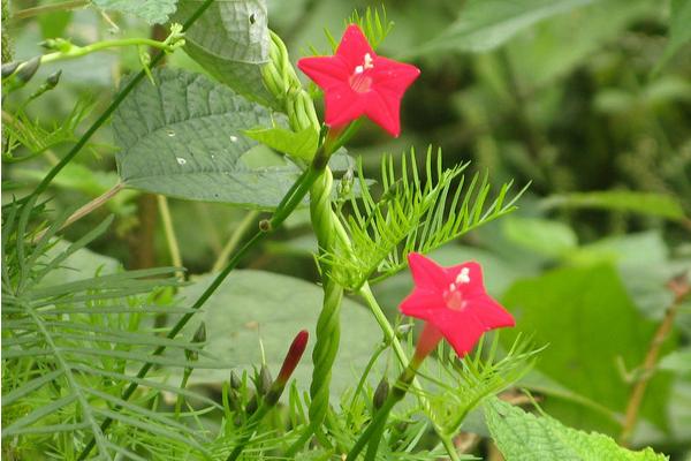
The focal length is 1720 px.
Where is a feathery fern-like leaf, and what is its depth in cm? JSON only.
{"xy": [411, 217], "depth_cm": 31.2}
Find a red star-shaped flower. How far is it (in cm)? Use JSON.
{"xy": [361, 83], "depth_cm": 29.8}
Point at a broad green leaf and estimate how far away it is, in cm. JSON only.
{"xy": [278, 325], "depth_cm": 45.4}
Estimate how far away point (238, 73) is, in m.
0.332
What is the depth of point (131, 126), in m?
0.347
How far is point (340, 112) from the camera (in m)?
0.288
